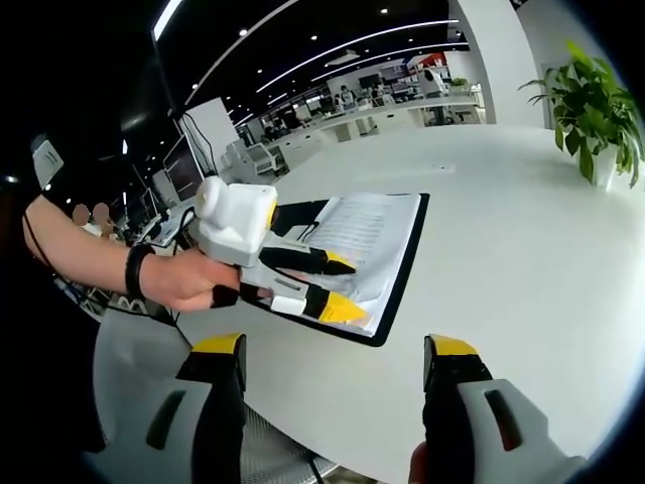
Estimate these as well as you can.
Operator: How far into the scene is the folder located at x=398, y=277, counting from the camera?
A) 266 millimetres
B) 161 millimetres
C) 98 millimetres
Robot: A) 266 millimetres
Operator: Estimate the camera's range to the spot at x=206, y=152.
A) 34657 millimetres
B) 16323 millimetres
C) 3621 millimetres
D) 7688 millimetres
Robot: C) 3621 millimetres
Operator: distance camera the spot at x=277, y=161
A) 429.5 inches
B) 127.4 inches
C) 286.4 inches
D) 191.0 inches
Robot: B) 127.4 inches
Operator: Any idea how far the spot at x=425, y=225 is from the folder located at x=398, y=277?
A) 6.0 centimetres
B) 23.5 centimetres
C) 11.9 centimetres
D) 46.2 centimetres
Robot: C) 11.9 centimetres
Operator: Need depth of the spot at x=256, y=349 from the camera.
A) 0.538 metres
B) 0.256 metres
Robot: B) 0.256 metres
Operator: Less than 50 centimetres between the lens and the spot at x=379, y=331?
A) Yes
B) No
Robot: A) Yes
